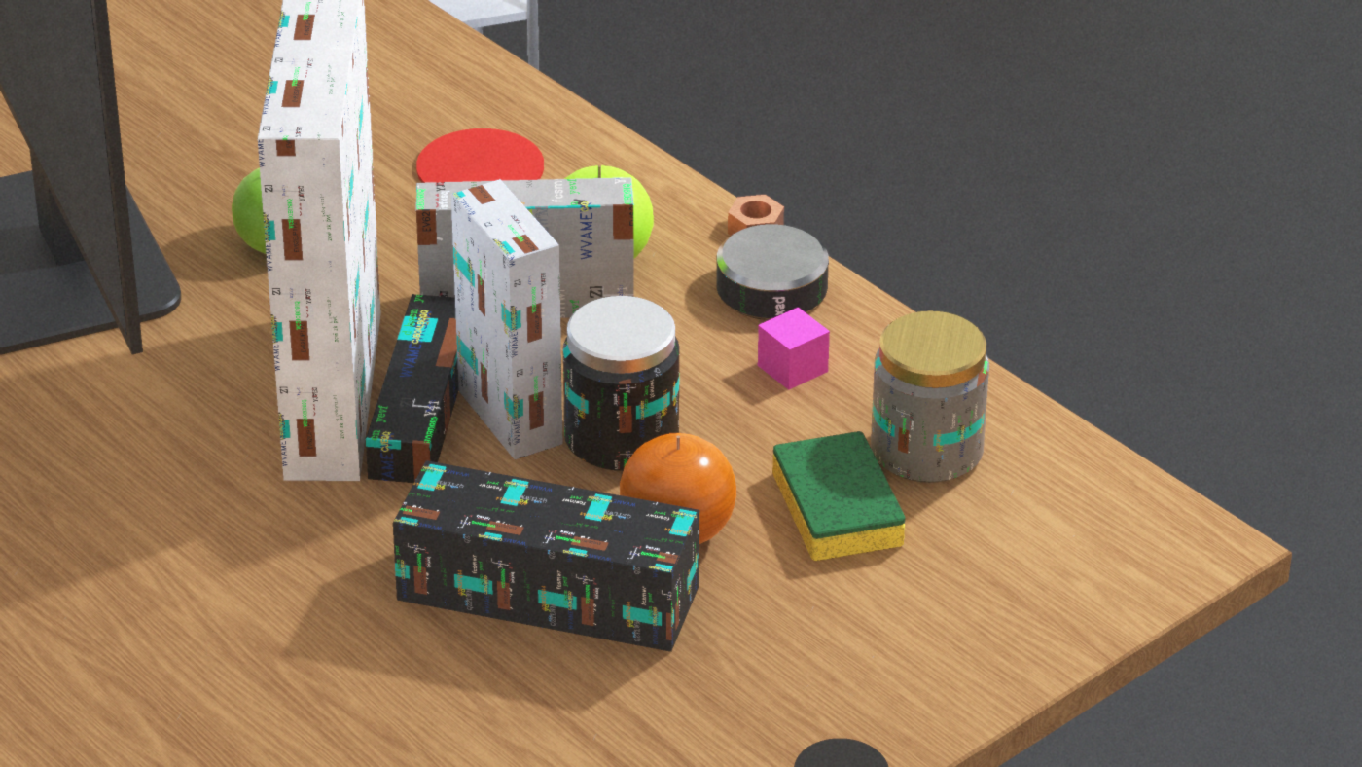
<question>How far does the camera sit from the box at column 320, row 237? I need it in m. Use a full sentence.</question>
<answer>The photo places the box at column 320, row 237 at a depth of 2.47 m.</answer>
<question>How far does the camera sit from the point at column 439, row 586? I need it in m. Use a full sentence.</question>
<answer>The photo places the point at column 439, row 586 at a depth of 2.48 m.</answer>
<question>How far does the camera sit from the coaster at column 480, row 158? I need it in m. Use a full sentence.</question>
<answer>The photo places the coaster at column 480, row 158 at a depth of 2.92 m.</answer>
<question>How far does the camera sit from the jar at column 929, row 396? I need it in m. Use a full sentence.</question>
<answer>The photo places the jar at column 929, row 396 at a depth of 2.55 m.</answer>
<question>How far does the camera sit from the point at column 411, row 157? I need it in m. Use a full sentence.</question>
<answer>The photo places the point at column 411, row 157 at a depth of 2.93 m.</answer>
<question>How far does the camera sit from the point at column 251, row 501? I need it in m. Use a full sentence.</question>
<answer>The photo places the point at column 251, row 501 at a depth of 2.58 m.</answer>
